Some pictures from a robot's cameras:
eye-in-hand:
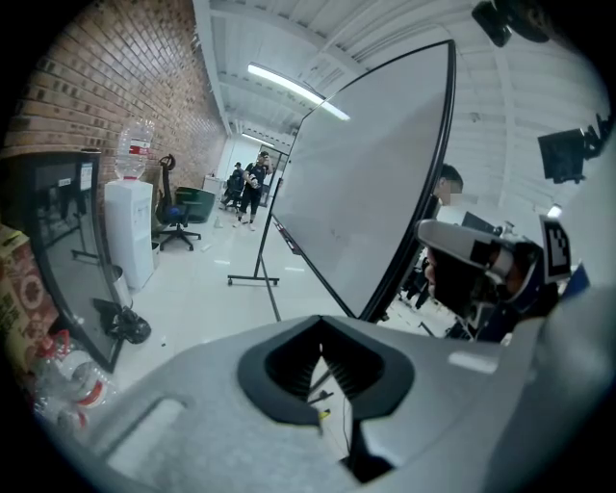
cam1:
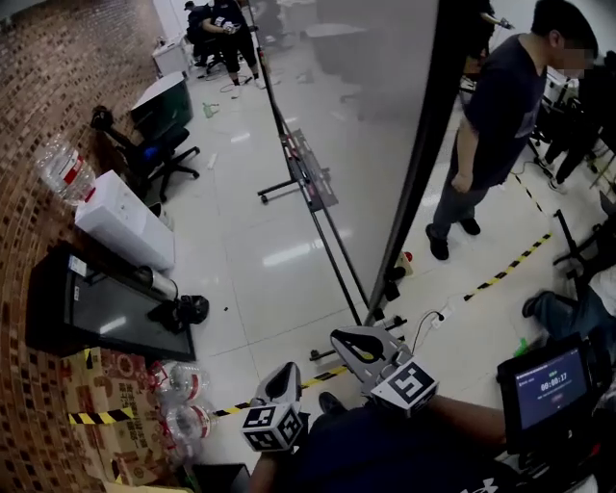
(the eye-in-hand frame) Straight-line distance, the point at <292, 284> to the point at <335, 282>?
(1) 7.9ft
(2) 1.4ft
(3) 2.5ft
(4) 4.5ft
4
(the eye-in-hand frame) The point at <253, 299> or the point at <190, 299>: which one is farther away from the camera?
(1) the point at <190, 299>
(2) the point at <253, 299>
2
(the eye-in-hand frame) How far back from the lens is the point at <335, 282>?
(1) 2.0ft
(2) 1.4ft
2
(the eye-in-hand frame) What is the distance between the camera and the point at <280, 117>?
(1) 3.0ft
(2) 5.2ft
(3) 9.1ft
3
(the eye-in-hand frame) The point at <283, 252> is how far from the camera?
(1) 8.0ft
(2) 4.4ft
1
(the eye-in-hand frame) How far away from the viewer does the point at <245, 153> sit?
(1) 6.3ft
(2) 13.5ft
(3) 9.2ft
2
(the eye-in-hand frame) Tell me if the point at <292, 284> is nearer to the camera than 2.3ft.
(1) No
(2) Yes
1
